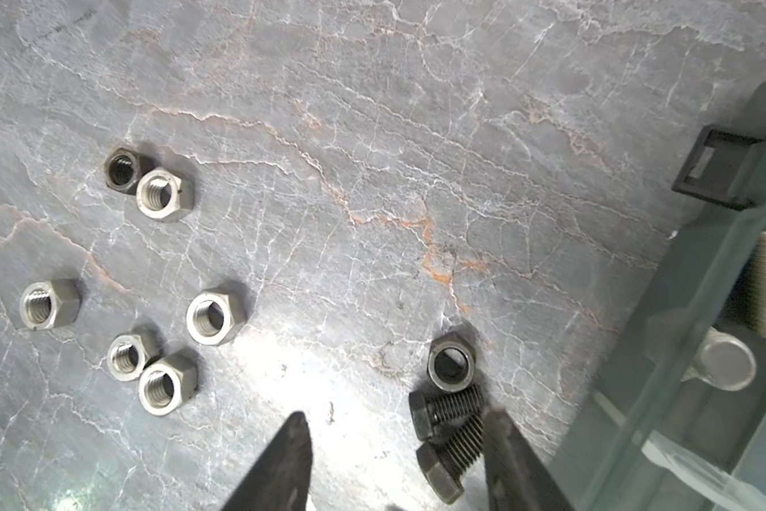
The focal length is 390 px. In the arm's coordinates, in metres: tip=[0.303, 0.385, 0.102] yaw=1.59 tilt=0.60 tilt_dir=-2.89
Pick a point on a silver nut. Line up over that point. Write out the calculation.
Silver nut: pixel (52, 297)
Going straight down, the gripper lands at: (419, 358)
Error right in the image ≈ -0.193 m
Error up in the image ≈ 0.023 m
Image right, in the arm's axes = (cos(yaw), sin(yaw)) = (cos(1.59), sin(1.59)) = (-0.019, 1.000)
Image up, in the arm's axes = (-sin(yaw), cos(yaw)) = (-1.000, -0.019)
Move = error right · image right + error up · image up = -0.193 · (-0.019, 1.000) + 0.023 · (-1.000, -0.019) = (-0.019, -0.193) m
Target = tip + move = (0.303, 0.385) + (-0.019, -0.193) = (0.284, 0.192) m
Length of the move = √((-0.019)² + (-0.193)²) = 0.194 m
Lined up to begin with (within 0.02 m)? 0.194 ≥ 0.02, so no
